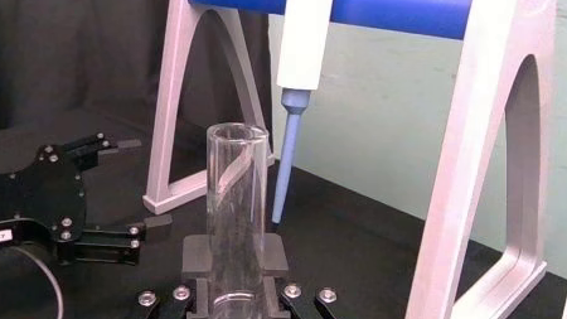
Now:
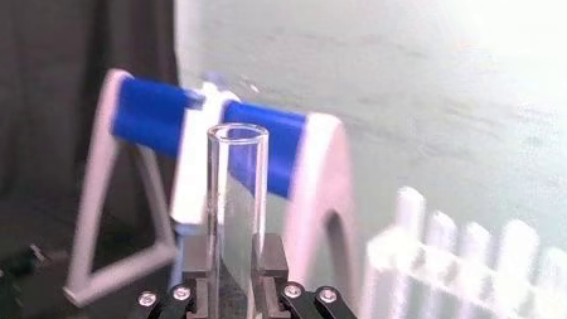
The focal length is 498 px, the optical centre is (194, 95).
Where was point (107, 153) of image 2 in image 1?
[186, 28]
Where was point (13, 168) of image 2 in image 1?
[83, 78]
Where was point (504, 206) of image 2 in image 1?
out of view
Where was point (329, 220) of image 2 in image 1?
[515, 74]
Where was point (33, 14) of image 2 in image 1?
out of view
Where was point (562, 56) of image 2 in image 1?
out of view
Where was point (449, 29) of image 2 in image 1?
out of view
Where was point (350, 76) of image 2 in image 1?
out of view
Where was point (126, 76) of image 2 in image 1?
out of view
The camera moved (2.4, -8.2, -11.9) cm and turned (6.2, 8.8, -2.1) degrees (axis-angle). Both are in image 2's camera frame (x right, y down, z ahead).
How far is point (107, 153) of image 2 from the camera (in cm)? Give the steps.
Same point in image 1: (186, 28)
Lens distortion: small
With the camera's turn undone = (186, 28) rotated by (-6.2, -8.8, 2.1) degrees = (111, 80)
Shift in y = 80 - 153 = -73 px
Pixels from centre = 80 - 95 = -15 px
Depth = (focal length × move down - pixels from centre × move ahead) / shift = (498 × (-8.2) - (-15) × (-11.9)) / (-73) = (-4083.6 - 178.5) / (-73) = -4262.1 / (-73) = 58.4 cm
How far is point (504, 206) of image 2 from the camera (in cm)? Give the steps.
Same point in image 1: out of view, so can't triangulate
Estimated depth ≈ 68.8 cm
